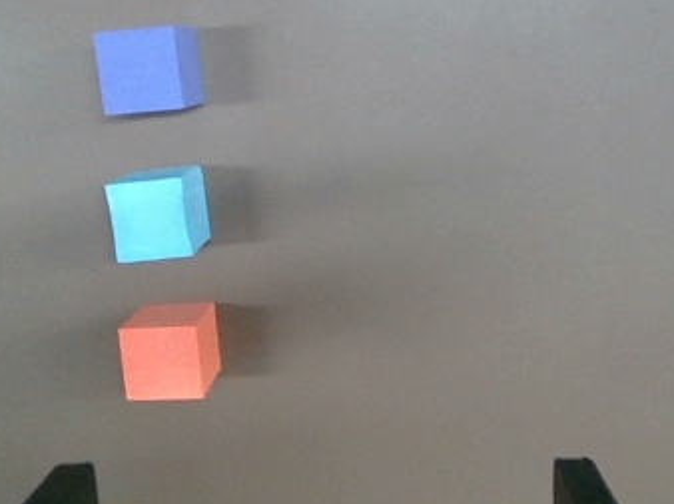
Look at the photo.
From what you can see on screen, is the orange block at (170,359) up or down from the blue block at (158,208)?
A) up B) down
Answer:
B)
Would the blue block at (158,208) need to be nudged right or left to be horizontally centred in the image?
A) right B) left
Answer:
A)
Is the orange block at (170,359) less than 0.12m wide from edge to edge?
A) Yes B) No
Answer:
A)
